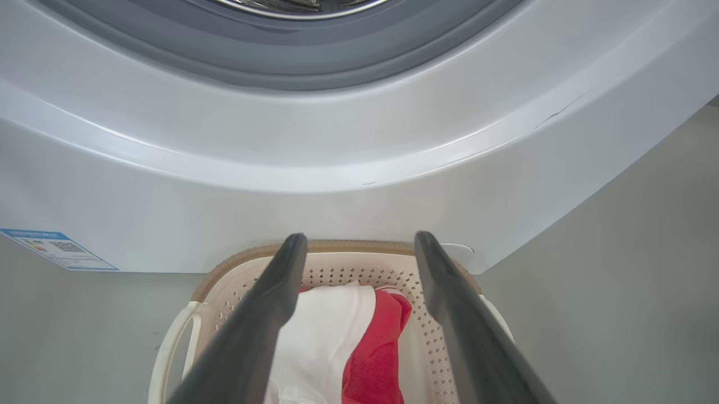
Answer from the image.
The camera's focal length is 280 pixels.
The depth of pixel (x=464, y=304) is 7.1 cm.
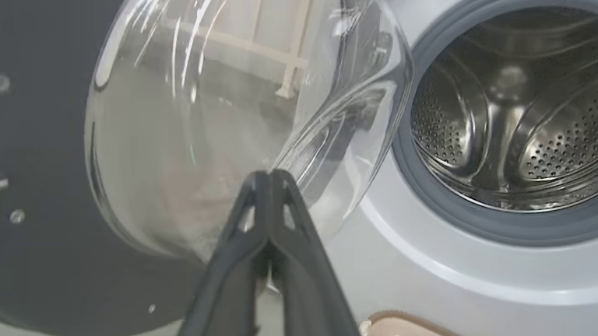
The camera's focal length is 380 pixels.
The depth of pixel (x=551, y=278) is 53.9 cm.
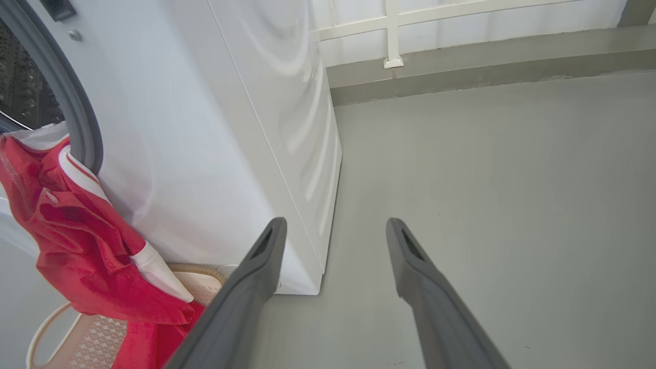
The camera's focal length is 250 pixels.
The depth of pixel (x=466, y=68) is 81.8 cm.
